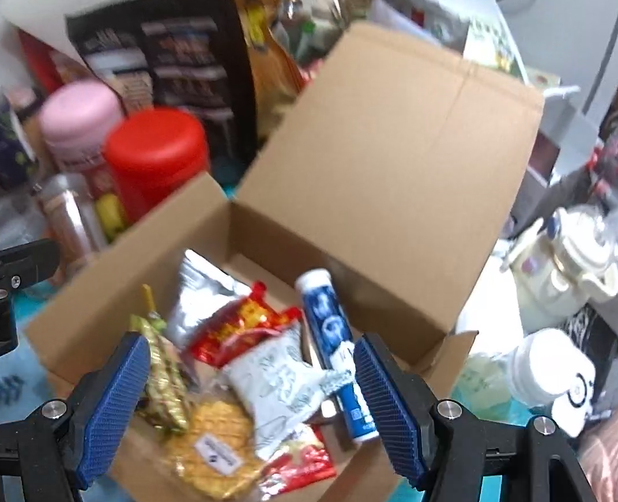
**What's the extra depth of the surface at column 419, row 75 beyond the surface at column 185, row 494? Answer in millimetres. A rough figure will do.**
66 millimetres

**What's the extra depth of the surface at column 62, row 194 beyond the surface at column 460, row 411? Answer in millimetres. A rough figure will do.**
229 millimetres

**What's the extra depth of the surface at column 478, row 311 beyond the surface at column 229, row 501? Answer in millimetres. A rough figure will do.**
87 millimetres

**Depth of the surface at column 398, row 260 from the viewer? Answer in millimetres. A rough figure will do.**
284 millimetres

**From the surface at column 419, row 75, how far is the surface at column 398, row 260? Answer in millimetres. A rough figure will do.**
182 millimetres

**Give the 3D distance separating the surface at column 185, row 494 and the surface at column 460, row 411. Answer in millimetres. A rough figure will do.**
274 millimetres

